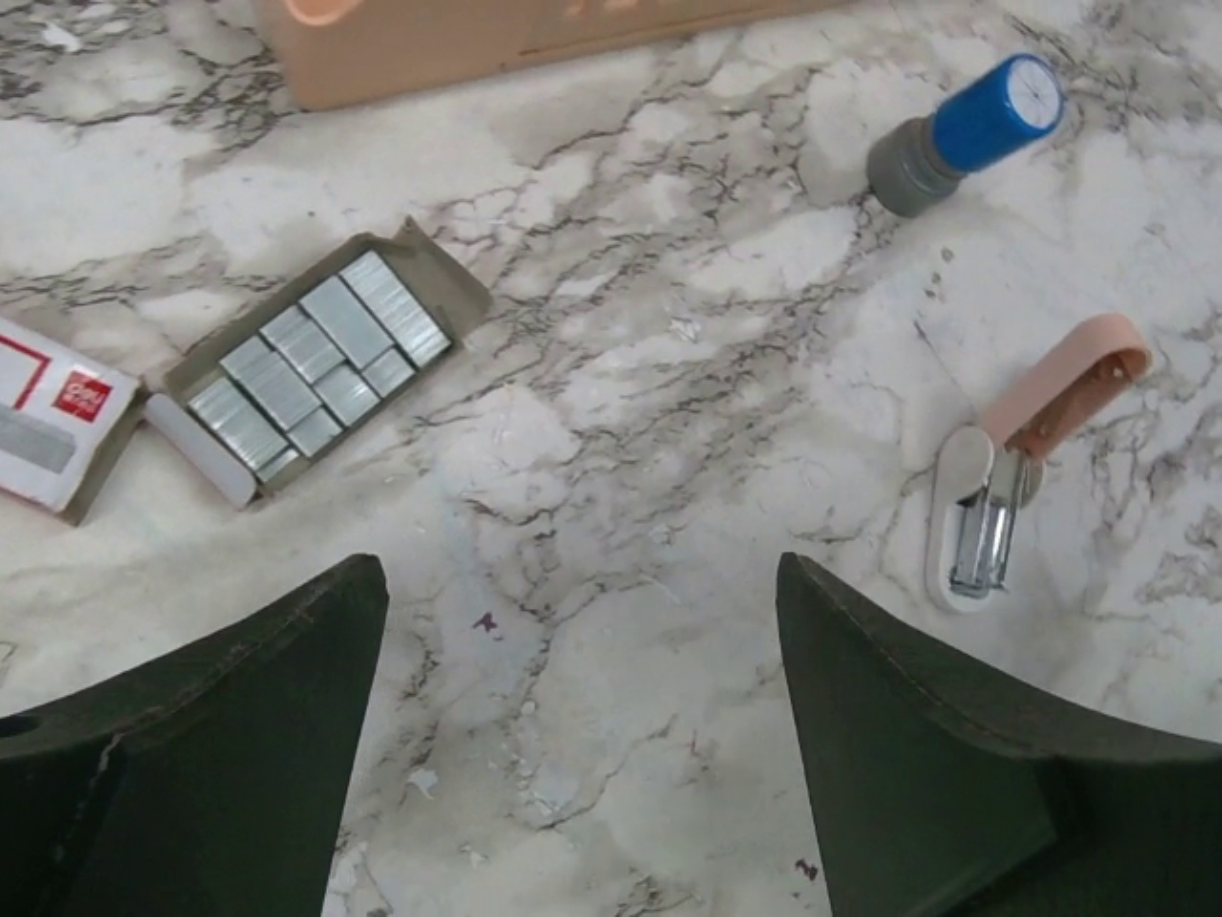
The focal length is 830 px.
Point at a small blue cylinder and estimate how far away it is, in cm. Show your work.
Location: (995, 115)
Opposite edges: (975, 83), (1018, 148)
Apparent size = sqrt((1018 - 975)**2 + (148 - 83)**2) = 78 px
Real size ~ 2.5 cm
Depth = focal length * real size / apparent size = 830 * 2.5 / 78 = 26.6 cm
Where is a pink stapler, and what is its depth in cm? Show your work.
Location: (990, 457)
Opposite edges: (928, 584), (1107, 313)
Apparent size = sqrt((1107 - 928)**2 + (584 - 313)**2) = 325 px
Real size ~ 10.8 cm
Depth = focal length * real size / apparent size = 830 * 10.8 / 325 = 27.6 cm
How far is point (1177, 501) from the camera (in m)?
0.355
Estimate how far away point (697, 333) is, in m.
0.278
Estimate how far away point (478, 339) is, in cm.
25.1
